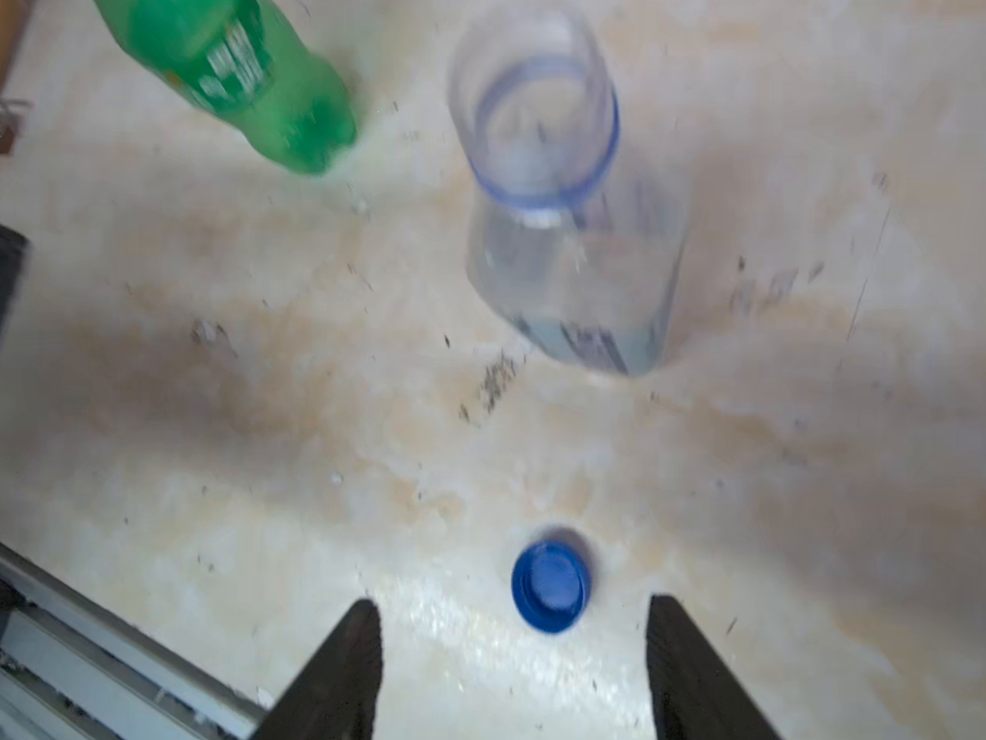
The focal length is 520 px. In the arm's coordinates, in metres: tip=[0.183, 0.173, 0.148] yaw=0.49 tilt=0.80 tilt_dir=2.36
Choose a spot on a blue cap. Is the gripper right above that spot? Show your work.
Blue cap: pixel (548, 578)
Spot straight below the gripper: (611, 564)
Offset right in the picture ≈ -0.027 m
Offset up in the picture ≈ -0.006 m
Picture right, in the arm's axes = (cos(yaw), sin(yaw)) = (cos(0.49), sin(0.49)) = (0.882, 0.471)
Picture up, in the arm's axes = (-sin(yaw), cos(yaw)) = (-0.471, 0.882)
Move = offset right · picture right + offset up · picture up = -0.027 · (0.882, 0.471) + (-0.006) · (-0.471, 0.882) = (-0.021, -0.018) m
Target = tip + move = (0.183, 0.173) + (-0.021, -0.018) = (0.162, 0.155) m
Distance to move = √((-0.021)² + (-0.018)²) = 0.028 m
Lined up (within 0.02 m)? 0.028 ≥ 0.02, so no
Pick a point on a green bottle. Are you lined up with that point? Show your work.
Green bottle: pixel (192, 19)
Spot straight below the gripper: (611, 564)
Offset right in the picture ≈ -0.151 m
Offset up in the picture ≈ 0.202 m
Picture right, in the arm's axes = (cos(yaw), sin(yaw)) = (cos(0.49), sin(0.49)) = (0.882, 0.471)
Picture up, in the arm's axes = (-sin(yaw), cos(yaw)) = (-0.471, 0.882)
Move = offset right · picture right + offset up · picture up = -0.151 · (0.882, 0.471) + 0.202 · (-0.471, 0.882) = (-0.228, 0.107) m
Target = tip + move = (0.183, 0.173) + (-0.228, 0.107) = (-0.045, 0.280) m
Distance to move = √((-0.228)² + 0.107²) = 0.252 m
Lined up (within 0.02 m)? 0.252 ≥ 0.02, so no
